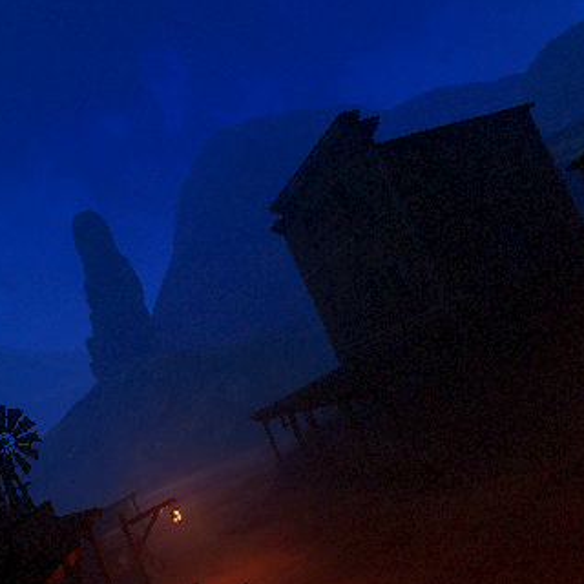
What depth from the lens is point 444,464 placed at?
17559mm

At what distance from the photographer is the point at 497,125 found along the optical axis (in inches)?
904

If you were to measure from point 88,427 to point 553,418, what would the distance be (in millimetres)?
70979

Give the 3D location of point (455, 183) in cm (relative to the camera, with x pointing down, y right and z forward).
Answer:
(-411, 621, 2148)

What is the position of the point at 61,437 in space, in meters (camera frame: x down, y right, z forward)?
(19.46, -30.72, 81.88)

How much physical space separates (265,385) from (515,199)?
43.9 metres

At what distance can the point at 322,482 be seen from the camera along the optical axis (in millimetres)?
25586

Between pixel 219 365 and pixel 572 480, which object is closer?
pixel 572 480

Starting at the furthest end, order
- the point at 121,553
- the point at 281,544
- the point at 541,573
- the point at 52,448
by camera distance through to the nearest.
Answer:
the point at 52,448
the point at 121,553
the point at 281,544
the point at 541,573

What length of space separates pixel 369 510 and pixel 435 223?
396 inches

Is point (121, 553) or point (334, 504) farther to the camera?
point (121, 553)

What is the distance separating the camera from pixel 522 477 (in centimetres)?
1536

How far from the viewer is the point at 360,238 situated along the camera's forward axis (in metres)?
23.5

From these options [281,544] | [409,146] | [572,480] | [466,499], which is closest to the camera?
[572,480]

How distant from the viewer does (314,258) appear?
27.7 meters

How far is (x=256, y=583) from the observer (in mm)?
17079

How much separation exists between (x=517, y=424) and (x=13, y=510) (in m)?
18.3

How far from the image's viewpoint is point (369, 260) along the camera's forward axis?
23.4 m

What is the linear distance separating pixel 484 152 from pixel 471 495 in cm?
1318

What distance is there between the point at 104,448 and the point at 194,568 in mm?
55353

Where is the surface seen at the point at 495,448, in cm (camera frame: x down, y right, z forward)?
(511, 676, 1880)

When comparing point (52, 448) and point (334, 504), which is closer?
point (334, 504)

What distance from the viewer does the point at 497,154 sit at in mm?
22562
